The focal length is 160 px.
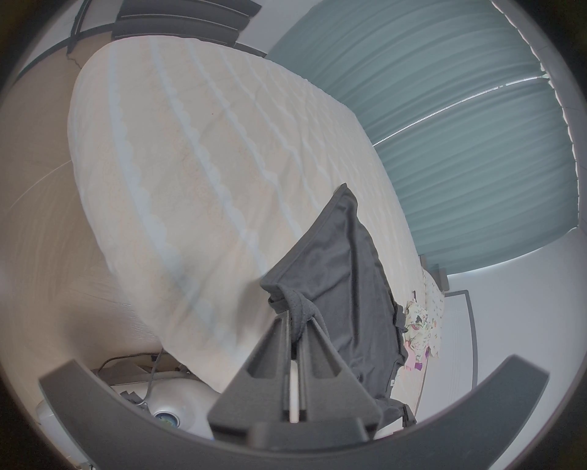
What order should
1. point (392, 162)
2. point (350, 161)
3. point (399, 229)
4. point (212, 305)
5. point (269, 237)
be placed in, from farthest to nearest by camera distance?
1. point (392, 162)
2. point (399, 229)
3. point (350, 161)
4. point (269, 237)
5. point (212, 305)

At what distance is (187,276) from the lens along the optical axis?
0.118 meters

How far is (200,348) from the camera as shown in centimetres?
11.2

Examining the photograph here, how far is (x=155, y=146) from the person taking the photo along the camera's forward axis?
0.115m

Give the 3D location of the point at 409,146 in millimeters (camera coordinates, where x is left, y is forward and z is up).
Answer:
(-1061, 1120, 809)

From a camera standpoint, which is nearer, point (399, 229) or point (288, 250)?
point (288, 250)

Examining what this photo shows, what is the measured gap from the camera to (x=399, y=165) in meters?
1.262

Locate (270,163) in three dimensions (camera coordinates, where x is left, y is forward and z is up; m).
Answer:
(0.032, 0.221, 0.106)

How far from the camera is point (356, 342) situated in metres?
0.241

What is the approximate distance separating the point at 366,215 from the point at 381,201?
0.264 metres

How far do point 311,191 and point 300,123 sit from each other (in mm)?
190

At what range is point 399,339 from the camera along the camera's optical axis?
15.88 inches

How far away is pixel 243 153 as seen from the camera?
19.1 centimetres

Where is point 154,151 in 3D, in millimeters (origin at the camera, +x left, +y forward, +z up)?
(135, 114, 83)

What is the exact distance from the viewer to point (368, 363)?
0.253 metres

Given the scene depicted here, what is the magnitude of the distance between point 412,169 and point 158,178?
1.754 m

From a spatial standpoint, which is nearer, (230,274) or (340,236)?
(230,274)

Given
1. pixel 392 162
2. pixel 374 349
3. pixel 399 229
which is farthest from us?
pixel 392 162

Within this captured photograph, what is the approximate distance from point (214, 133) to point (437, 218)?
1929 mm

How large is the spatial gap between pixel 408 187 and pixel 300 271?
1.661 metres

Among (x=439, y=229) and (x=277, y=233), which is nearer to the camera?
(x=277, y=233)

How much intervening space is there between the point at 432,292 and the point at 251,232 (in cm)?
158.5

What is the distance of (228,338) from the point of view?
0.412 ft
